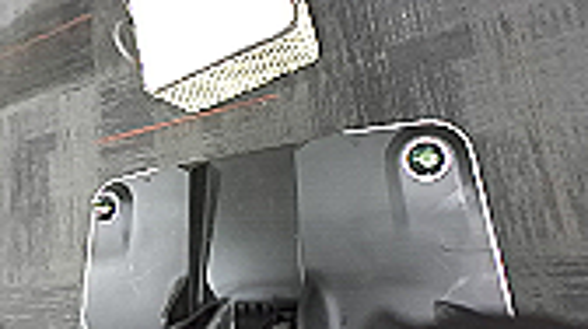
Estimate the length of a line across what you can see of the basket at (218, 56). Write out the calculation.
Actual span ≈ 40.0 cm
Edges: (141, 56), (316, 56)
Apparent span = 316 − 141 = 175 px
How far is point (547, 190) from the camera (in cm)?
55.9
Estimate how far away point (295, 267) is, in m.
0.456
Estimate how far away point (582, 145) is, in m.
0.544
